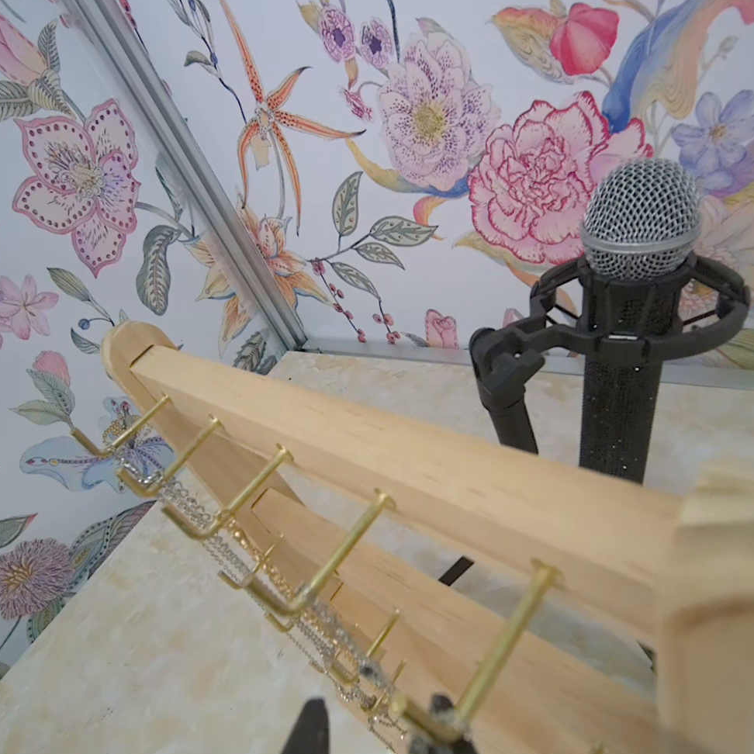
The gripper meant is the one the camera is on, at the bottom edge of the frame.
Teleop check — nudging the hand 5 cm forward, would it still be short of the wooden stand at (453, 482)?
(A) Yes
(B) No
Answer: B
How far must I push the gripper forward so the fingertips line up with the microphone at (640, 217)?
(A) 8.4 cm
(B) 38.4 cm
(C) 18.0 cm
(D) 3.9 cm
Answer: C
Tell me which way, left or right, the TCP should go for the wooden stand at (453, 482).
(A) right
(B) left
Answer: A
Aligning with the end hook at (501, 641). Lateral correction? Vertical correction?
(A) right 2.0 cm / down 2.3 cm
(B) right 2.0 cm / up 2.3 cm
Answer: B
Give me the side offset to the microphone at (640, 217), measured from the fingertips.
(A) left 11.3 cm
(B) right 11.3 cm
Answer: B
